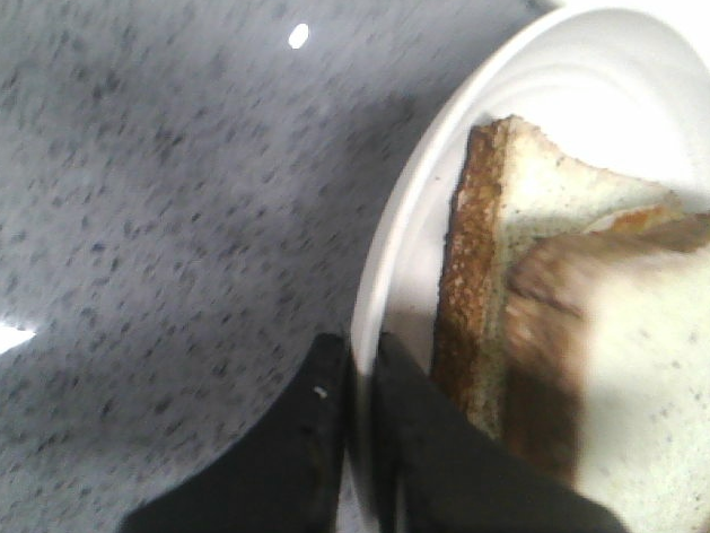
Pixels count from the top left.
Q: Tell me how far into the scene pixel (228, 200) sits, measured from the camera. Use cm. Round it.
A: Roughly 17 cm from the viewpoint.
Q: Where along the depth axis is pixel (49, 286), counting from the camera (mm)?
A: Somewhere near 150 mm.
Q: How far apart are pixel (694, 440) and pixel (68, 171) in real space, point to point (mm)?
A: Approximately 193 mm.
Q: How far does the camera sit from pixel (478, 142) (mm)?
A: 155 mm or so.
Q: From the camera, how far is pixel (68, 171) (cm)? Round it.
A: Estimated at 15 cm.
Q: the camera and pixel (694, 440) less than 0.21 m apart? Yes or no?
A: yes
